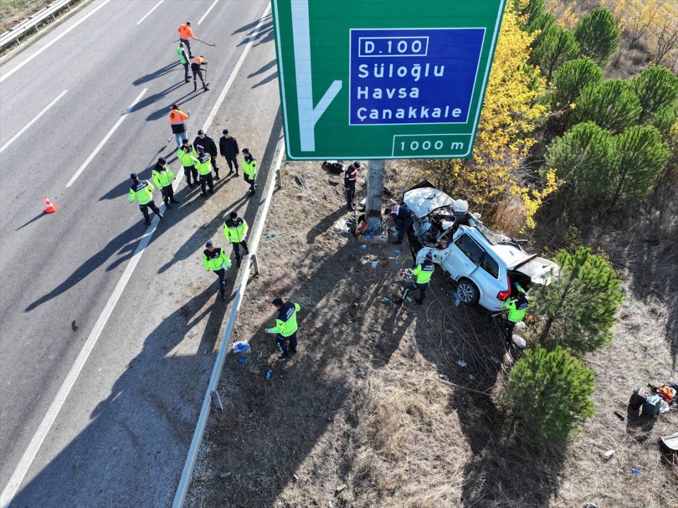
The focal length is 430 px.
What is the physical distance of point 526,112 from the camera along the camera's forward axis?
13.8 meters

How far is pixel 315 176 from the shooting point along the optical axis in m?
15.2

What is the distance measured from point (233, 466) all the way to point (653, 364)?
1106 centimetres

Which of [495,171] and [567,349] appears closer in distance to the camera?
[567,349]

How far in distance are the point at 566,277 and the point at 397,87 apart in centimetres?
571

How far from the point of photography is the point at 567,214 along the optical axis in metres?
15.9

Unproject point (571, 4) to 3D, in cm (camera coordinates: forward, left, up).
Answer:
(3069, -1653, 1779)

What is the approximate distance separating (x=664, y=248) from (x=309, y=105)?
1305cm

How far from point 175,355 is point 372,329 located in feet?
15.2

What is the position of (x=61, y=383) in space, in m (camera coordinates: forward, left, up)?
(9.06, 5.84, -2.72)

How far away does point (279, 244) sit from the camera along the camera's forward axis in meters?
12.3

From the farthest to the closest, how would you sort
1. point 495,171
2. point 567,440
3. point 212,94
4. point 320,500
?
point 212,94 > point 495,171 > point 567,440 > point 320,500

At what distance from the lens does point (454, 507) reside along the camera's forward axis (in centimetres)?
795

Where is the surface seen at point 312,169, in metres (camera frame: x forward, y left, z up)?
(15.48, 0.95, 3.05)

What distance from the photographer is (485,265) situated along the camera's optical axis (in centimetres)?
1108

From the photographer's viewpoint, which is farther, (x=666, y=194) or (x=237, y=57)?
(x=237, y=57)

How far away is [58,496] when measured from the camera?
24.5ft

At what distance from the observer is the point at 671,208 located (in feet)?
50.9

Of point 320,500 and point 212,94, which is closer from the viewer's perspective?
point 320,500

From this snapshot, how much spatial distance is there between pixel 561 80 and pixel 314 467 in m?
17.8

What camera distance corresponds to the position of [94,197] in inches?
524

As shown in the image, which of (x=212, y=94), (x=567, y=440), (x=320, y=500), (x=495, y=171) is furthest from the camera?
(x=212, y=94)

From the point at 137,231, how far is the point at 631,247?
1600 centimetres
